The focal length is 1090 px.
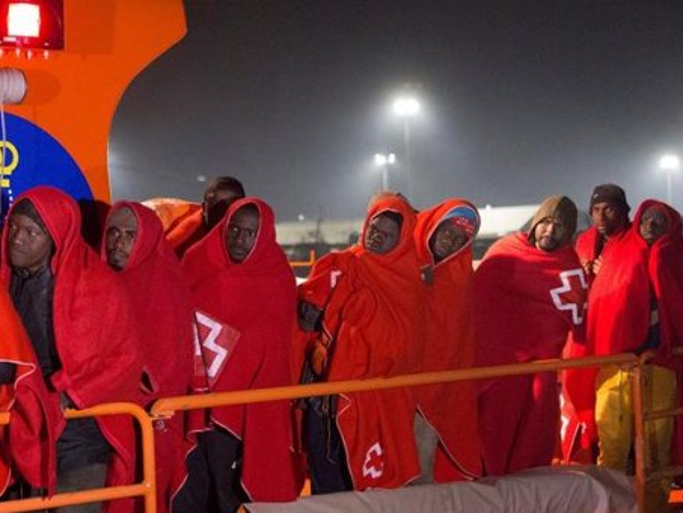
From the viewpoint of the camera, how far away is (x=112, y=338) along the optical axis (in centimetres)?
395

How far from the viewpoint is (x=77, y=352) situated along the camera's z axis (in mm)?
3840

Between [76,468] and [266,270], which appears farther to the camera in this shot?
[266,270]

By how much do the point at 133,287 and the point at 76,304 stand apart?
0.60 m

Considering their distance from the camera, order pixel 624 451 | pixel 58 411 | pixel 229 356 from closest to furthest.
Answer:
pixel 58 411 → pixel 229 356 → pixel 624 451

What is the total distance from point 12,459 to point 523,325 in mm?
3022

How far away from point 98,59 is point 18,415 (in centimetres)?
197

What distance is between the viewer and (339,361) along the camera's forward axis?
504 centimetres

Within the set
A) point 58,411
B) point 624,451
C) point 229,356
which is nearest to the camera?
point 58,411

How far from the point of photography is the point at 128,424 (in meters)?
4.08

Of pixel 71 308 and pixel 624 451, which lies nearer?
pixel 71 308

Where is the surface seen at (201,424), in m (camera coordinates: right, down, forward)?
(-0.62, 0.74, 4.86)

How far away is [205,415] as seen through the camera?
4896 mm

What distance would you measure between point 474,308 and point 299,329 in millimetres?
957

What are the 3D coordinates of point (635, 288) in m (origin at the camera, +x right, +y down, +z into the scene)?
(1.63, 0.18, 6.03)

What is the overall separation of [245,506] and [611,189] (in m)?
3.05

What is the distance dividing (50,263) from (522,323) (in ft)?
9.31

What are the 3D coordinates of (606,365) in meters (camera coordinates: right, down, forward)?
(1.38, 0.57, 5.66)

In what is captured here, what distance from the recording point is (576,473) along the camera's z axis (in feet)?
18.1

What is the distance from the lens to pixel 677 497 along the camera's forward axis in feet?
23.6

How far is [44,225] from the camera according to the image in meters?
3.88

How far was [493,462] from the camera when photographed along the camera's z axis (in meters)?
5.88
